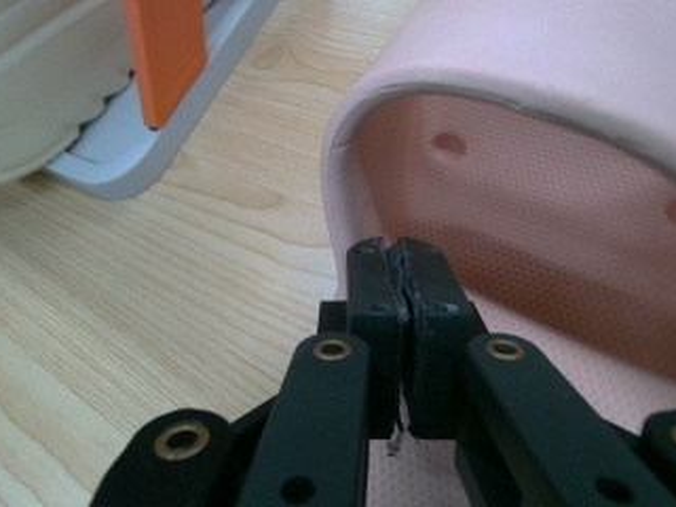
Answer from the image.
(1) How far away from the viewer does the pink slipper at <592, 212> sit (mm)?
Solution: I'd say 135 mm.
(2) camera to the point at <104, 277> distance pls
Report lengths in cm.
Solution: That's 17.8 cm.
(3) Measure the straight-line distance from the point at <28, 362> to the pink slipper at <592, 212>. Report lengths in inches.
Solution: The distance is about 7.9 in.
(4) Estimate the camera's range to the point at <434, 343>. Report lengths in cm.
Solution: It's roughly 7.8 cm from the lens.
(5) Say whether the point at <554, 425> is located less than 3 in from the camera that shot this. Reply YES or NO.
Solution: YES
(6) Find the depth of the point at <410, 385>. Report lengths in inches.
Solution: Somewhere near 3.2 in.
